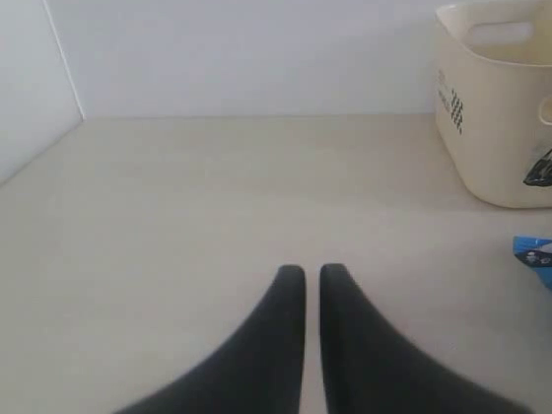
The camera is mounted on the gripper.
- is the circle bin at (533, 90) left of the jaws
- No.
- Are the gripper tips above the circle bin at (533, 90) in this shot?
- No.
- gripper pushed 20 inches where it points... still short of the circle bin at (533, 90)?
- No.
